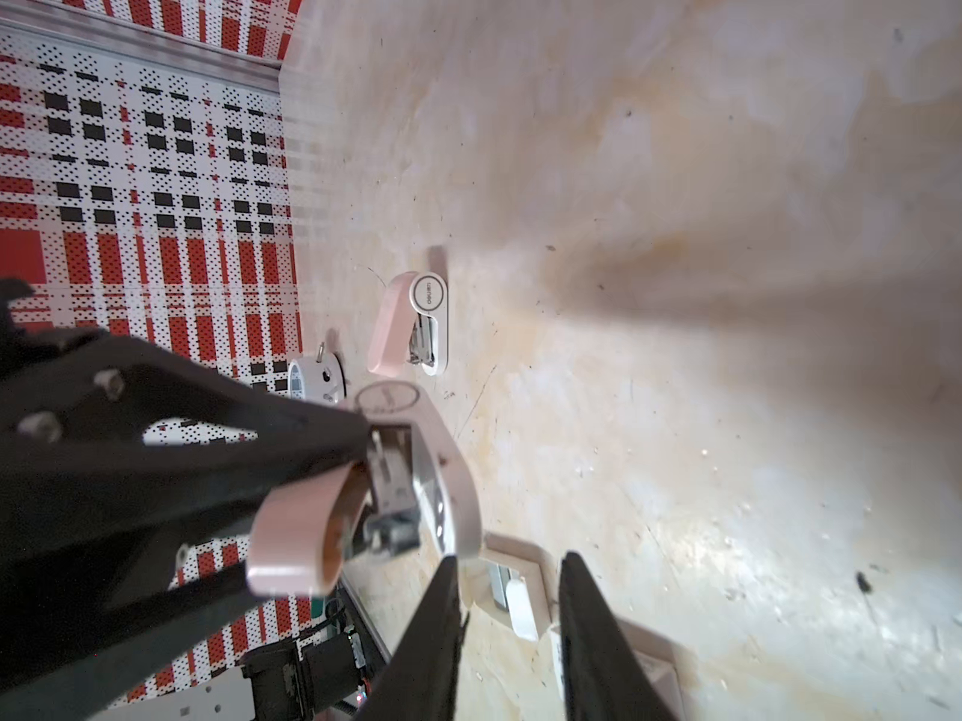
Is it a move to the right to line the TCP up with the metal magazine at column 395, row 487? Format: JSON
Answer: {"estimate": false}
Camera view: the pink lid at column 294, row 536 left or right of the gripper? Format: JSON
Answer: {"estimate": "left"}
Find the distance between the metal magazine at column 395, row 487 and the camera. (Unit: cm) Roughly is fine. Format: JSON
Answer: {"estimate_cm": 10}
